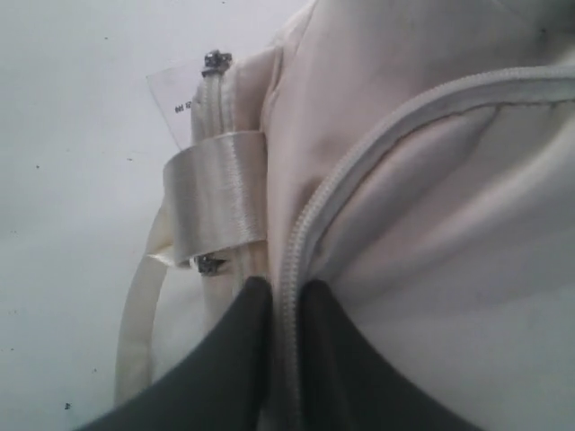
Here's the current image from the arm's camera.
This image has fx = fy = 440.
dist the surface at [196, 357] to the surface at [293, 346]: 1.2 in
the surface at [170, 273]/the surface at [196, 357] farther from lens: the surface at [170, 273]
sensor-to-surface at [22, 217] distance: 12.0 in
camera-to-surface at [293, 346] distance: 4.0 in
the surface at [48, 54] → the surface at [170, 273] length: 8.3 in
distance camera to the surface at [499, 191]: 6.1 in
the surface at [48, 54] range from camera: 13.8 in
